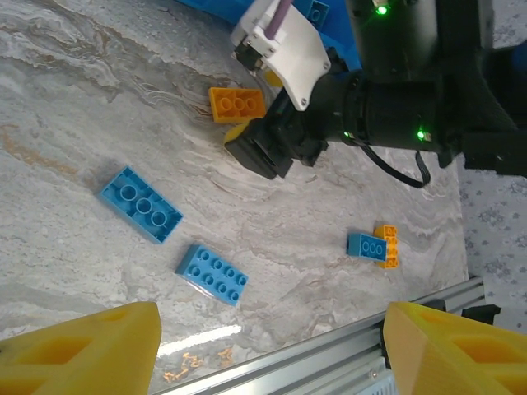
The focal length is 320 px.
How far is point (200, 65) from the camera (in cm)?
33.6
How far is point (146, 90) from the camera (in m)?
0.298
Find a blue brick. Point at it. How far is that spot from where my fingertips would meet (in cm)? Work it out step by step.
Where the fingertips would meet: at (272, 319), depth ≈ 9.3 cm
Blue brick: at (128, 195), depth ≈ 25.9 cm
Forward = object depth - fingertip depth = 25.9 - 9.3 = 16.6 cm
Right of the fingertips ≈ -11.3 cm
Down from the fingertips ≈ -3.7 cm
Distance = √(forward² + right² + down²) = √(16.6² + (-11.3)² + (-3.7)²) = 20.4 cm
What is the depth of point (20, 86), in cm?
23.9
